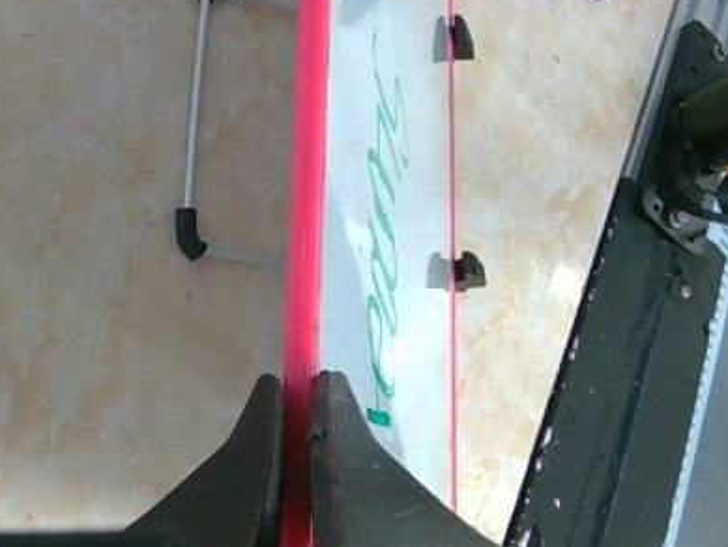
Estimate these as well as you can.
point (x=107, y=77) depth value (m): 0.389
point (x=577, y=115) depth value (m): 0.585
which nearer point (x=648, y=32) or point (x=573, y=225): point (x=573, y=225)
